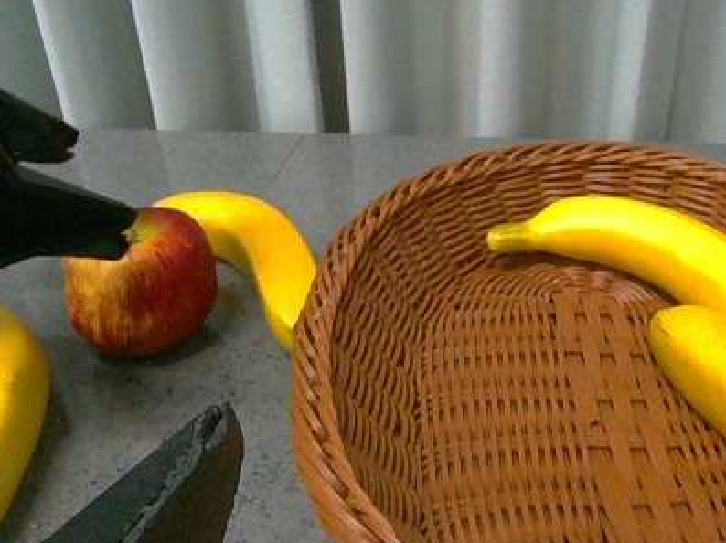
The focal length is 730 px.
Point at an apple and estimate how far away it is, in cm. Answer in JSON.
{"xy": [138, 302], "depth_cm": 33.6}
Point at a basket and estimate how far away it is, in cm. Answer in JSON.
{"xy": [509, 474], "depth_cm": 28.5}
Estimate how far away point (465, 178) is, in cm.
40.4
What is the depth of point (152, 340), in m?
0.348
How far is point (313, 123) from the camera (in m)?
0.642
